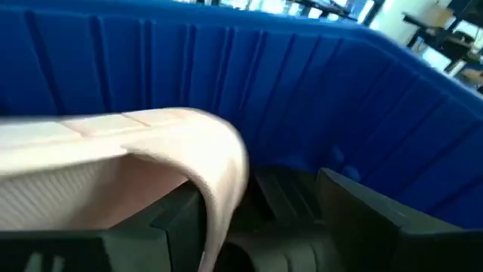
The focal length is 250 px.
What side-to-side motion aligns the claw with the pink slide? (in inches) I need to move sideways to line up with the pink slide, and the move is 1.7 inches to the left.
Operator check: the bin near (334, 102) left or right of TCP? Relative to the gripper, the bin is on the right.
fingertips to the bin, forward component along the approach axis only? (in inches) Depth-wise, along the approach, the bin lies in front of the fingers by 9.0 inches.
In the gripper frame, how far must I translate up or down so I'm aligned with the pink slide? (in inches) In the tool frame, the up-or-down offset from the tool line to the pink slide is 0.7 inches up.
